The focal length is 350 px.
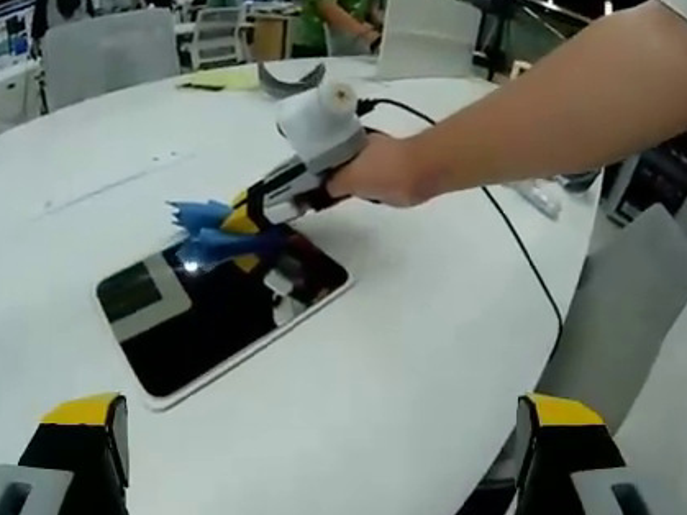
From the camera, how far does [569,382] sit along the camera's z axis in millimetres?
276

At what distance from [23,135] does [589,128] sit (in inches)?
42.35

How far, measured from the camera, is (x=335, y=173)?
0.33m

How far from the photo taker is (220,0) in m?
2.86

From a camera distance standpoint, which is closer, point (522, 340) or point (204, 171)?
point (522, 340)

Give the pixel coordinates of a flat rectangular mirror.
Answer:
[220, 310]

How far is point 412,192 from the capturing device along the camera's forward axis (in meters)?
0.31

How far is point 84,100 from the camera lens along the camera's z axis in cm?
77.5

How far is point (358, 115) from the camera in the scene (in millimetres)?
313

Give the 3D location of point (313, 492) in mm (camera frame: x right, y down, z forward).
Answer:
(-17, 167, 206)

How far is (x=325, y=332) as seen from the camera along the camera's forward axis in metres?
0.31

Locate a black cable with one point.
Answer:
(487, 192)

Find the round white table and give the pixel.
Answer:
[15,256]

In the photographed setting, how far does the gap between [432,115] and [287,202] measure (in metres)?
0.67

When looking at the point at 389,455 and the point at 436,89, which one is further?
the point at 436,89

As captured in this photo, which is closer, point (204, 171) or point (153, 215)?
point (153, 215)

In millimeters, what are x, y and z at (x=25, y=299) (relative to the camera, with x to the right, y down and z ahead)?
(-350, 50, 263)

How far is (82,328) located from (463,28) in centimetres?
167.6

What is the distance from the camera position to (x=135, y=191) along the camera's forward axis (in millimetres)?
433

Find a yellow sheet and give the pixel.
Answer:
[220,79]

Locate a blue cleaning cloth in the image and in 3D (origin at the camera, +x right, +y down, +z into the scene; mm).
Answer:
(199,225), at (-157, -35, 357)

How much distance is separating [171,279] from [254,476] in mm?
210
